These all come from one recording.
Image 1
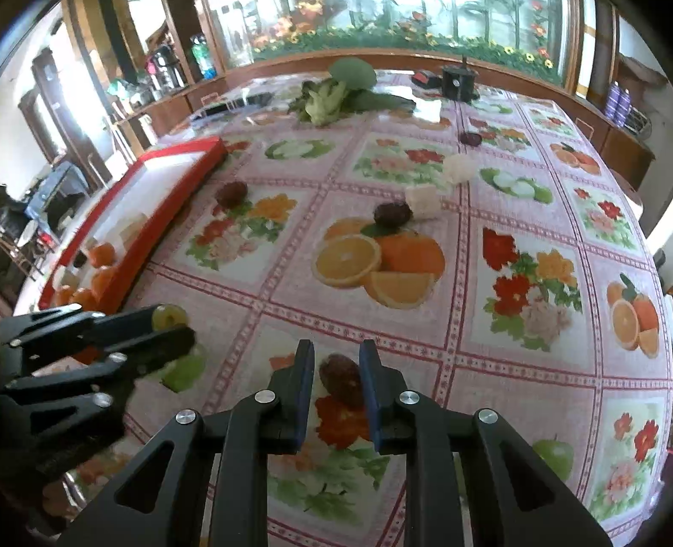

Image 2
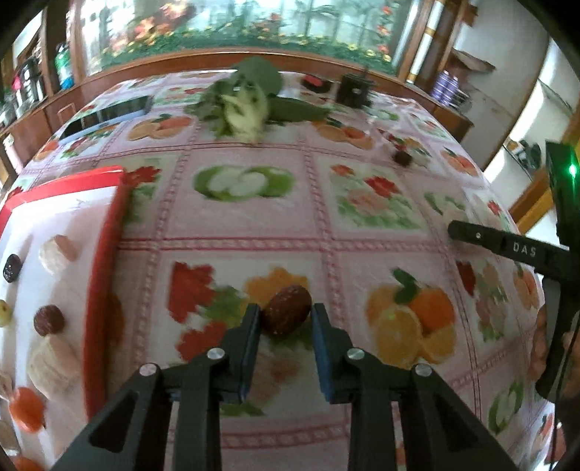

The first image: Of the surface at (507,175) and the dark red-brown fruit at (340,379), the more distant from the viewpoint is the surface at (507,175).
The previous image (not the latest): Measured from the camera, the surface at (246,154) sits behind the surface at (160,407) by 0.162 meters.
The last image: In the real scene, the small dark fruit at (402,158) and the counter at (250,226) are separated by 0.214 meters, point to point.
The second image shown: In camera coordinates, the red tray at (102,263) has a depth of 0.098 meters.
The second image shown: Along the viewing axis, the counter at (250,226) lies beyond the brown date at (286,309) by 0.050 meters.
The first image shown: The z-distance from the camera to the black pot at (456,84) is 0.319 meters.
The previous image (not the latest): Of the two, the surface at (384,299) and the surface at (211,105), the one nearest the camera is the surface at (384,299).
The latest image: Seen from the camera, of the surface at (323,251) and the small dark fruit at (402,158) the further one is the small dark fruit at (402,158).
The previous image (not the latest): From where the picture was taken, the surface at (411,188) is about 0.184 meters away.
